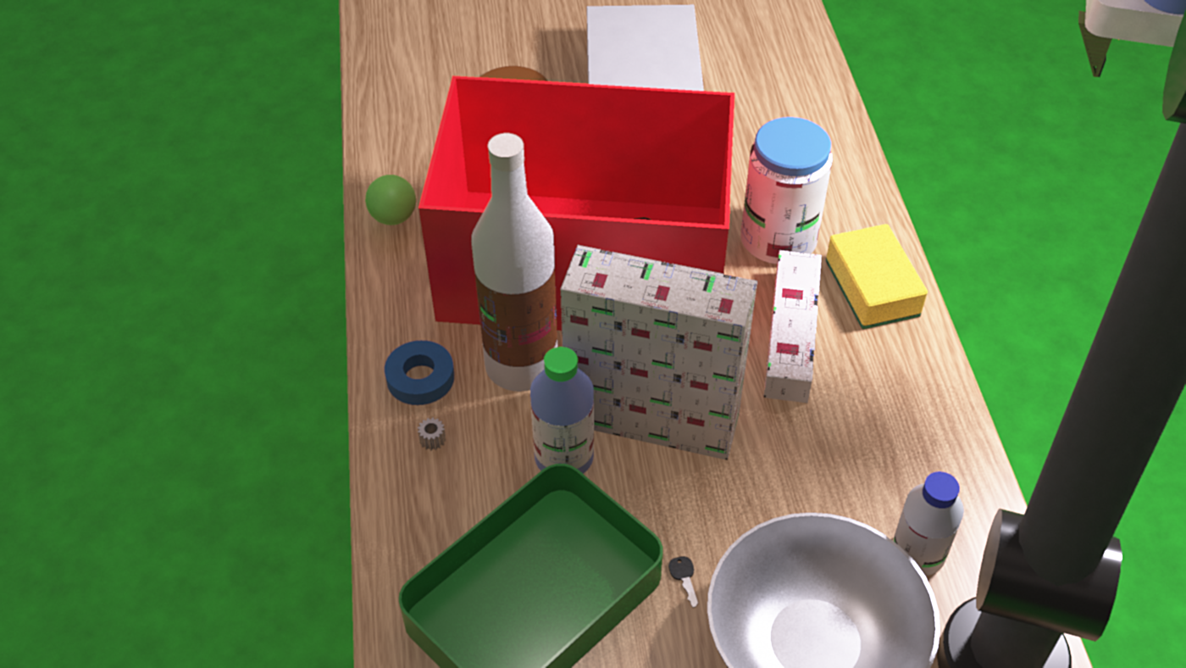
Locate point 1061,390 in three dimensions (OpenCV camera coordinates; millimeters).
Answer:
(828, 100, 2341)

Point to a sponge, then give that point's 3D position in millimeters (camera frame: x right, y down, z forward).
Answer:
(875, 276), at (298, -60, 1398)

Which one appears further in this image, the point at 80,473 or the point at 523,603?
the point at 80,473

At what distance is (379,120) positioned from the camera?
63.80 inches

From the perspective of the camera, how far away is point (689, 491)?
1.275 metres

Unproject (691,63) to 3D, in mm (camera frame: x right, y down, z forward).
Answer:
(118, -325, 1590)

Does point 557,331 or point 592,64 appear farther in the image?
point 592,64

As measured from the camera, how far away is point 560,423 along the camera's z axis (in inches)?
47.75

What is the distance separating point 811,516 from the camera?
3.908ft

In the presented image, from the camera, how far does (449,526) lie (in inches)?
49.24

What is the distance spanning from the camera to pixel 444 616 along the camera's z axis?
1187 millimetres

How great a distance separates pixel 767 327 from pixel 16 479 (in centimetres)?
143.9

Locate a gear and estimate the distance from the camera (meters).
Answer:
[431, 434], 1.295 meters

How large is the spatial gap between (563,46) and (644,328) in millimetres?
652

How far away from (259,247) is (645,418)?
148.7 centimetres

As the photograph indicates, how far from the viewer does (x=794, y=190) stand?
137.1 centimetres

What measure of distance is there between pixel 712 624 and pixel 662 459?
21.7cm

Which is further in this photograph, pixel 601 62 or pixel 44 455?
pixel 44 455

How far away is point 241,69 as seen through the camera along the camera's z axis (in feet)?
9.567
